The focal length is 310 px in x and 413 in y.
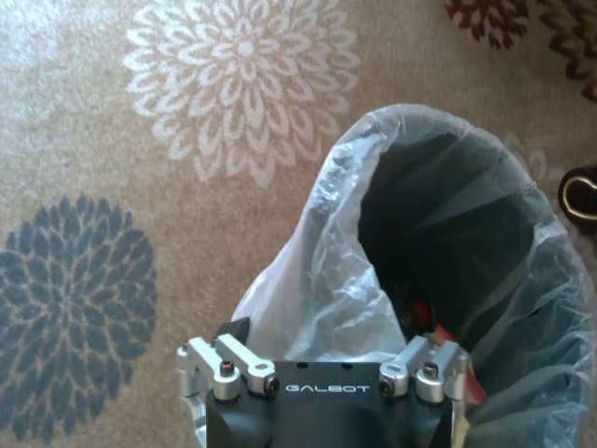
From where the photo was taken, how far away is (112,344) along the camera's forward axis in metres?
0.464

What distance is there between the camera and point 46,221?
499mm

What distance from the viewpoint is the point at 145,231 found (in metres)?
0.511

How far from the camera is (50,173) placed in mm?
517

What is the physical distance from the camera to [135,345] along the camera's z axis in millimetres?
466

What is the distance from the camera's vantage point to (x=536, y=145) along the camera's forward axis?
596 mm
